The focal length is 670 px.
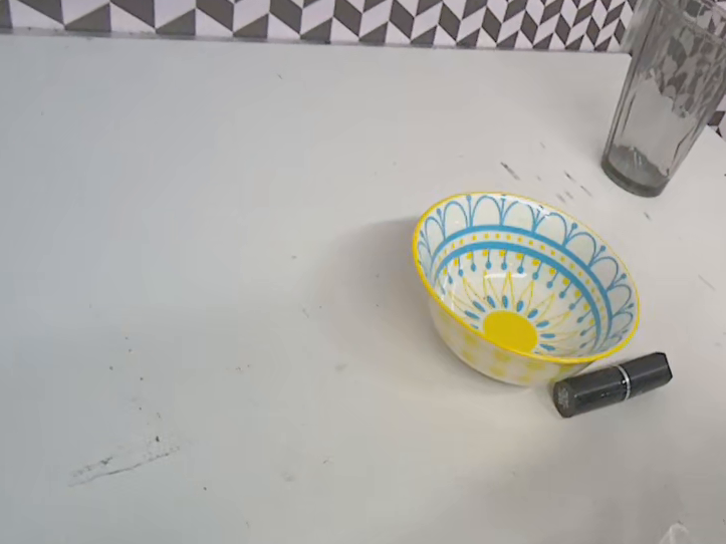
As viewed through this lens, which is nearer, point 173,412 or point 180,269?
point 173,412

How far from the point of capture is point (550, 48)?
0.708m

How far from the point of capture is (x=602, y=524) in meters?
0.305

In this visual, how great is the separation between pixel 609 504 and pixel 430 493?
9.0 centimetres

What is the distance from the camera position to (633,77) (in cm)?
48.2

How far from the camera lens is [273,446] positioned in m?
0.316

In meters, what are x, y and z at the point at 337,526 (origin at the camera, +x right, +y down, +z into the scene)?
(-0.008, 0.098, 0.292)

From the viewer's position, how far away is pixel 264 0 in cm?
55.3

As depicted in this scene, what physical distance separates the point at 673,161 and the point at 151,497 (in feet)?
1.343

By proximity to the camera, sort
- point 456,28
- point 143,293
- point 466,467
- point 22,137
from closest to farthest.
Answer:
point 466,467, point 143,293, point 22,137, point 456,28

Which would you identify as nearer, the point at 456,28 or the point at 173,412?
the point at 173,412

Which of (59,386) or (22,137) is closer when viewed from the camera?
(59,386)

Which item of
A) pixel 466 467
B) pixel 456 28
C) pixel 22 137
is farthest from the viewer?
pixel 456 28

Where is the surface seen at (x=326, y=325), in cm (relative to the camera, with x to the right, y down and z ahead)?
(-1.4, 2.7, 37.0)

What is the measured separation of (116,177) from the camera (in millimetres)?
421

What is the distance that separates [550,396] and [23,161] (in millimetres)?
283

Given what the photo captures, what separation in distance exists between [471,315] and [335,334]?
71 millimetres

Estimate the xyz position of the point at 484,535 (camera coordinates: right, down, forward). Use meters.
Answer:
(0.052, 0.110, 0.295)

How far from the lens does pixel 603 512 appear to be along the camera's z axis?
30.9 centimetres

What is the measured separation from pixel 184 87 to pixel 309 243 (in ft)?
0.455

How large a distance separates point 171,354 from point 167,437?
0.041 meters

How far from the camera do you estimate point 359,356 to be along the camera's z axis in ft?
1.172

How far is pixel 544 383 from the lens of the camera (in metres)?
0.364
